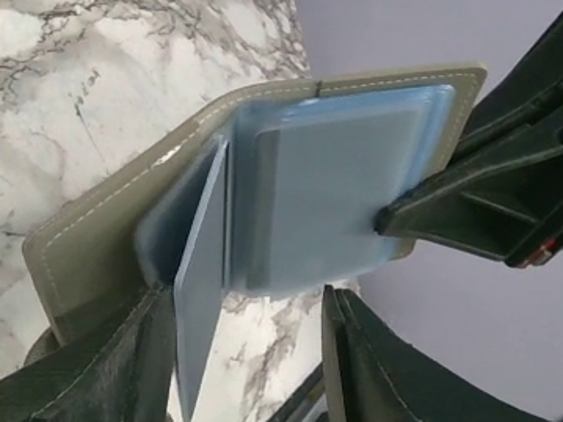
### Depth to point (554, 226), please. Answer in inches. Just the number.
10

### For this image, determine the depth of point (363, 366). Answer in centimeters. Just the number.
10

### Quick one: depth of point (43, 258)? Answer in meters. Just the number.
0.14

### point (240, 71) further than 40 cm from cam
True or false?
true

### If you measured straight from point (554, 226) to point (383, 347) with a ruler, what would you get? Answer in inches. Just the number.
8

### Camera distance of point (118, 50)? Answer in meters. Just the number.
0.39

